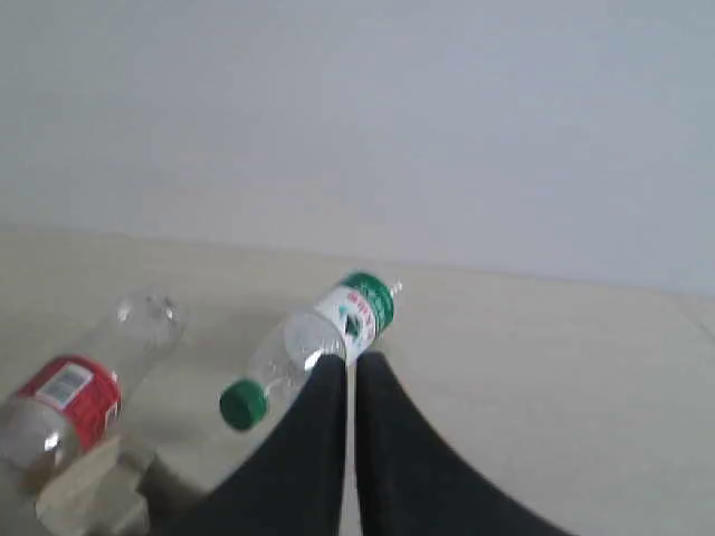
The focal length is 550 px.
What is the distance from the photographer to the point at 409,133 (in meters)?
0.624

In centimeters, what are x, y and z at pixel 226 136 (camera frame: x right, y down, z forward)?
(-15.1, -12.6, 64.4)

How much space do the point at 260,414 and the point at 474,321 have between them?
0.276 m

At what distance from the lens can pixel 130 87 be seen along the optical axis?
2.059 ft

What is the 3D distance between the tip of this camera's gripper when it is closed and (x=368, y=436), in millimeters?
33

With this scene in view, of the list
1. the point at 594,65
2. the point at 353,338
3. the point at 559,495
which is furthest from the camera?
the point at 594,65

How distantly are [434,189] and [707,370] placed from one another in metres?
0.331

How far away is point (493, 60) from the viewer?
22.86 inches

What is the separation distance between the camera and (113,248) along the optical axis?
0.680m

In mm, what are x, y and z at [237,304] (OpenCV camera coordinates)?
(-125, 63, 580)

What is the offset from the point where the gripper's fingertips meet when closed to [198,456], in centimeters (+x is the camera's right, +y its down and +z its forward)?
(-11.0, 11.7, 27.1)

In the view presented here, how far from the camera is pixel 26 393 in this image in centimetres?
35.6

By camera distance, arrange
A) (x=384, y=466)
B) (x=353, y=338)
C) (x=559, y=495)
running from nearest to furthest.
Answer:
(x=384, y=466)
(x=559, y=495)
(x=353, y=338)

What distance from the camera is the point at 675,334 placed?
59.6cm

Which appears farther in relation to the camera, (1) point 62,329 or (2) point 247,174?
(2) point 247,174

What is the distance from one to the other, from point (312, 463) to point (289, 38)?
57.4 cm

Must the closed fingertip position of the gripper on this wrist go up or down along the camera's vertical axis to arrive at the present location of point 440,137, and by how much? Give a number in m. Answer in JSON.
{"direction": "up", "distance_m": 0.153}

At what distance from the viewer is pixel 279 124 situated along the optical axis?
24.88 inches

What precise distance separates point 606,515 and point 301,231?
1.458 feet

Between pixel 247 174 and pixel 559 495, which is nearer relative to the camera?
pixel 559 495

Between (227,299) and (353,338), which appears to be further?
(227,299)

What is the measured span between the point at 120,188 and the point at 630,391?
1.982 ft

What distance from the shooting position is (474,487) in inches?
2.74

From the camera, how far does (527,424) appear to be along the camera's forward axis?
1.465 ft

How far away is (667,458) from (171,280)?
0.499 metres

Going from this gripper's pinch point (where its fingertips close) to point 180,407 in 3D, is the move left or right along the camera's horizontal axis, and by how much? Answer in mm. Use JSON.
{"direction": "left", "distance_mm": 137}

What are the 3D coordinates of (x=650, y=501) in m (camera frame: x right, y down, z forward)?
(0.204, 0.178, 0.384)
